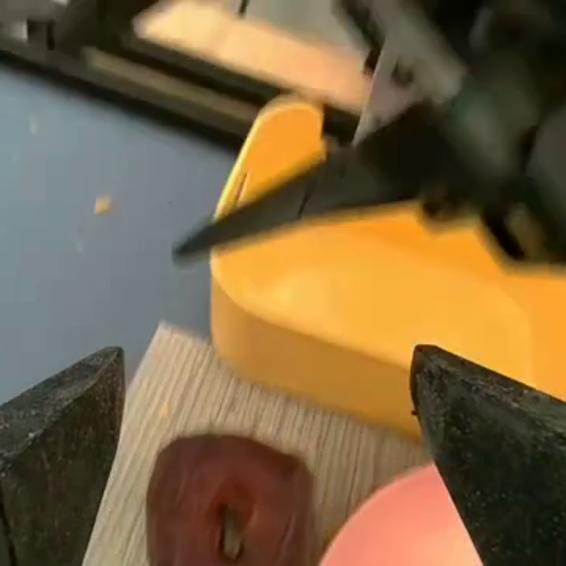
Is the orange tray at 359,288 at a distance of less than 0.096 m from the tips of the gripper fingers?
No.
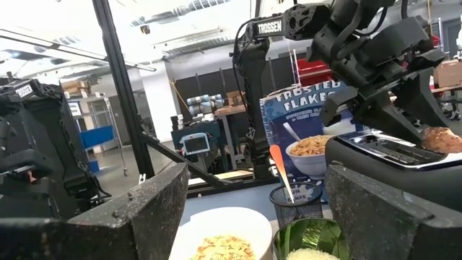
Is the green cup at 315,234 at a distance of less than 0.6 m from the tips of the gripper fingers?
Yes.
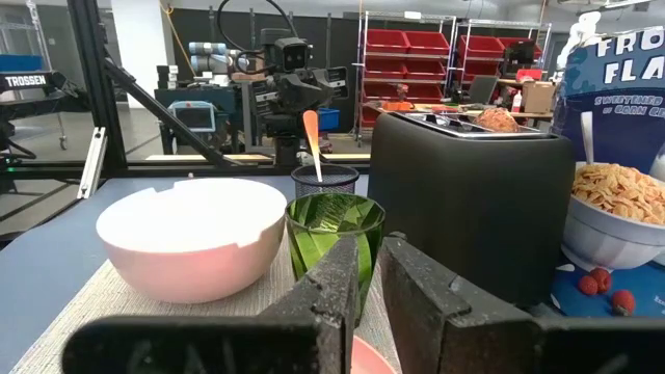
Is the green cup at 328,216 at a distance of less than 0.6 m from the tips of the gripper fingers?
Yes.
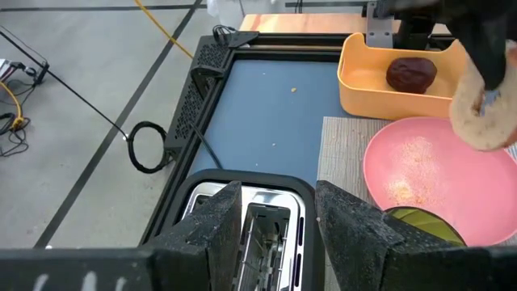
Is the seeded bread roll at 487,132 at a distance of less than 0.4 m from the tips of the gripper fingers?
Yes.
